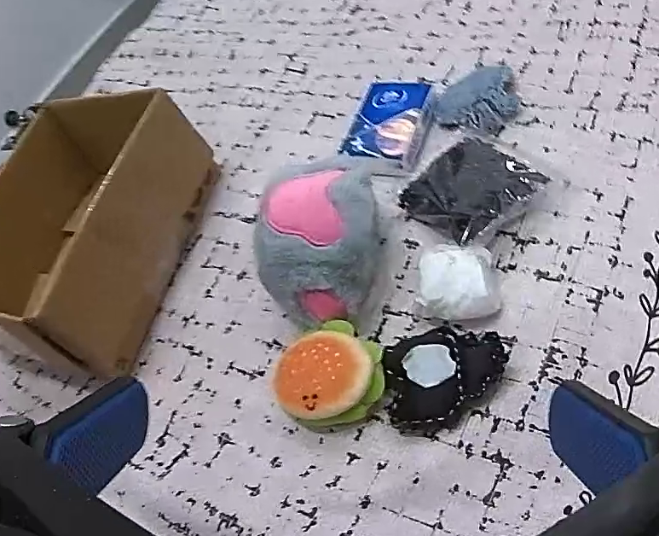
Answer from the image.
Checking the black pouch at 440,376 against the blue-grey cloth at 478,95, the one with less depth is the black pouch.
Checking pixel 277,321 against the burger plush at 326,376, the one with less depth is the burger plush at 326,376.
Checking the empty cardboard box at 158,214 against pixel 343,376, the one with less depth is pixel 343,376.
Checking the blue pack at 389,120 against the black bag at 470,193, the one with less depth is the black bag.
